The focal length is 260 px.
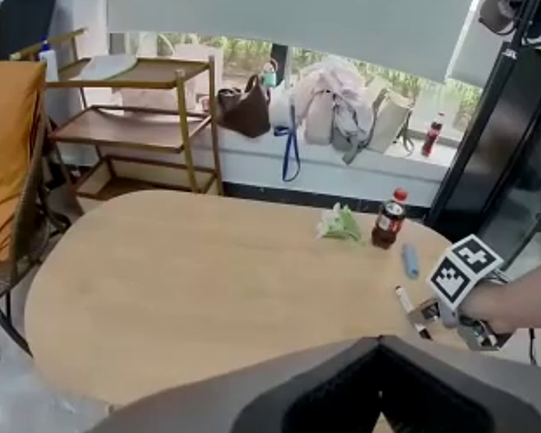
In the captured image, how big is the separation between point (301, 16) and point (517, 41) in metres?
0.893

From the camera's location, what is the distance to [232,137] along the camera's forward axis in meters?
1.231

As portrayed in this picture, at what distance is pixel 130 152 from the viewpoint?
1.395 metres

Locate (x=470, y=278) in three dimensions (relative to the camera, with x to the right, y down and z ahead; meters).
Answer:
(0.250, 0.087, 0.270)

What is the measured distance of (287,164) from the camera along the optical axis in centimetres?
125.0

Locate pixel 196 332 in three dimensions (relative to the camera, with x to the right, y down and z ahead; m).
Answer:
(-0.134, 0.194, 0.457)

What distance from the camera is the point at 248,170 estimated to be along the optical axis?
1.337 m

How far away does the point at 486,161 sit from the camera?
0.754 m

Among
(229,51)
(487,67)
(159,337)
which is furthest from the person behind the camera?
(229,51)

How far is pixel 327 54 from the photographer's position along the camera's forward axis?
1169 mm

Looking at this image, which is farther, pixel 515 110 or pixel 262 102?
pixel 262 102

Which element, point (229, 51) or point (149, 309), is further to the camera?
point (229, 51)

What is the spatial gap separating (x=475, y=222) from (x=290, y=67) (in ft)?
3.811

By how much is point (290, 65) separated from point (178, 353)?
1265 mm

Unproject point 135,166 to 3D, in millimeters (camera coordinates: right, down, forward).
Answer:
(-713, -245, 1412)

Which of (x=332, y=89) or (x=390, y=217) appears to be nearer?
(x=390, y=217)

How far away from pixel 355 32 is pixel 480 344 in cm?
125.8

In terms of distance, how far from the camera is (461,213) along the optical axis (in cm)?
93.3

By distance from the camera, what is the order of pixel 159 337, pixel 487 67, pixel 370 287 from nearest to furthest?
pixel 159 337 < pixel 370 287 < pixel 487 67

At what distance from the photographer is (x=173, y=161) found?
1.369 metres

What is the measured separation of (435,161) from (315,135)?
0.642 m

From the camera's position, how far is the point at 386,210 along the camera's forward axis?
535mm

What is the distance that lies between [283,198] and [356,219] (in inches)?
30.35
